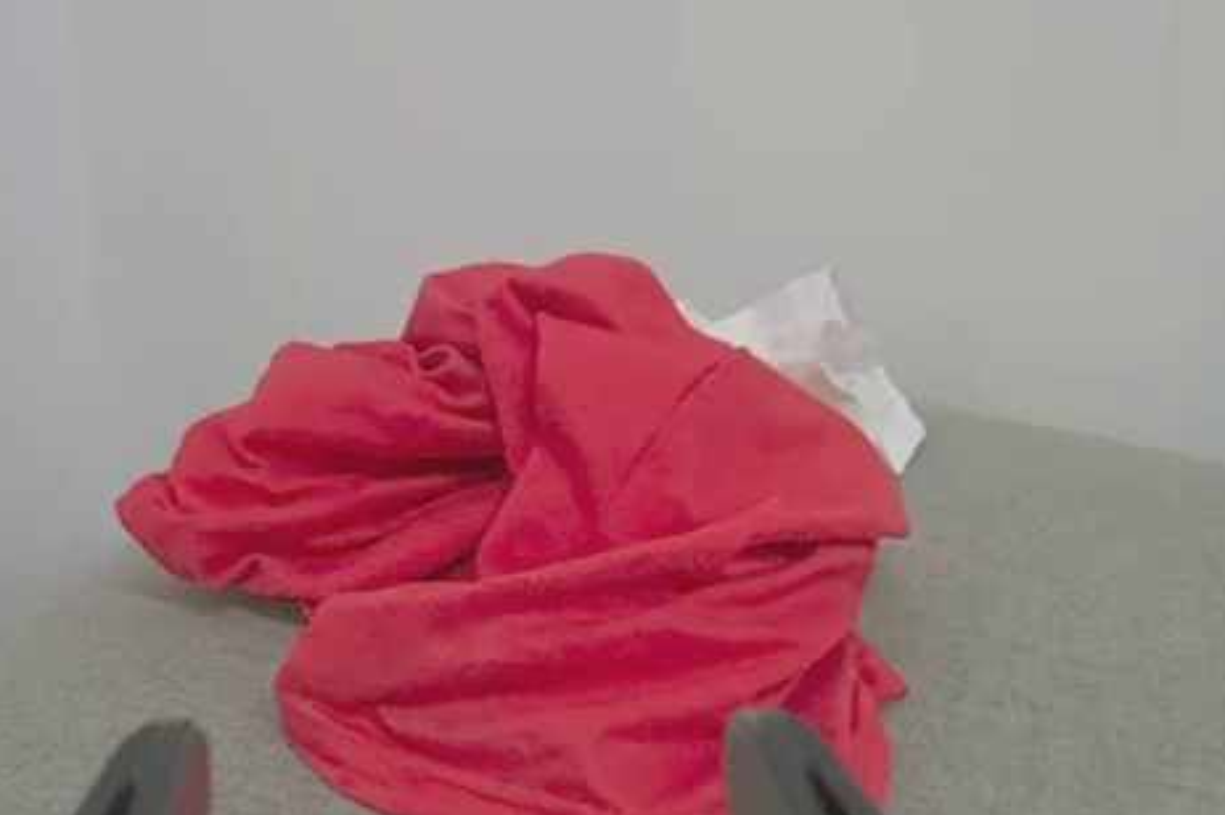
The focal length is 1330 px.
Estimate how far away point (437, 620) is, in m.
0.31
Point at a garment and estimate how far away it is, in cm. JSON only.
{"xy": [562, 572], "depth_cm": 30.8}
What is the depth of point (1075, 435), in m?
0.51
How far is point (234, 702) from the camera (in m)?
0.35
